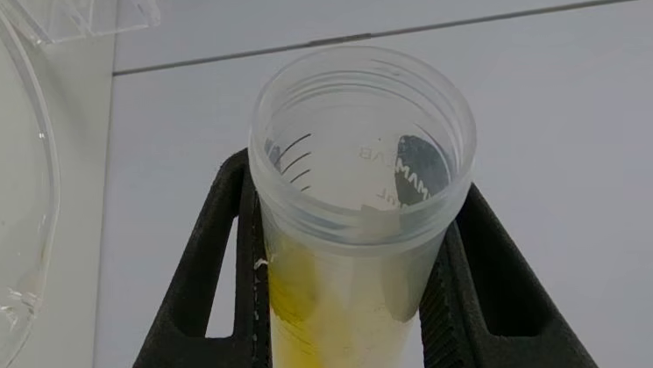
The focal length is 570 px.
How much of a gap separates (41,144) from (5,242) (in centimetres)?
7.1

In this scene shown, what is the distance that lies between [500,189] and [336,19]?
0.561ft

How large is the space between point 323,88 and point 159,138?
0.31 meters

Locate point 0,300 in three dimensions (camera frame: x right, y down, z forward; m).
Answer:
(-0.156, 0.056, 0.262)

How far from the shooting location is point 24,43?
31.3cm

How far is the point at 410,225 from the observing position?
0.294 feet

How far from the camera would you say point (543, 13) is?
0.40 metres

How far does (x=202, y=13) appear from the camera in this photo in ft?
1.44

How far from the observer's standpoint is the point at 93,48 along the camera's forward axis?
1.320ft

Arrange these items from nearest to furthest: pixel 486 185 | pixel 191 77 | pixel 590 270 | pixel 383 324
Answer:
1. pixel 383 324
2. pixel 590 270
3. pixel 486 185
4. pixel 191 77

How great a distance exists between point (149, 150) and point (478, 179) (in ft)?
0.74

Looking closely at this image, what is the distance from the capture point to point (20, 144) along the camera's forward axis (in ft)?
0.98

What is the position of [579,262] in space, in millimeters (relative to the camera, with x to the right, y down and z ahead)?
(146, 45, 340)

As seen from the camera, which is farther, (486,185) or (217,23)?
(217,23)

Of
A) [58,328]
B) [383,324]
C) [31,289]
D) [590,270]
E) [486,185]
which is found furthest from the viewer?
[486,185]

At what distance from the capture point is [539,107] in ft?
1.24

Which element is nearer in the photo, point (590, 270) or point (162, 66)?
point (590, 270)

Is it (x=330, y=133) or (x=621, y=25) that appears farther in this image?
(x=621, y=25)

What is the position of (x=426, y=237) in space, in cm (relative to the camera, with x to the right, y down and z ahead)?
(1.6, 0.9, 9.3)

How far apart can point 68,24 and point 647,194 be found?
35.2cm

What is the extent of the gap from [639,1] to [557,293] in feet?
0.68

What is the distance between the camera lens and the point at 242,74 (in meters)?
0.41

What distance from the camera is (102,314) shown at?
357 mm
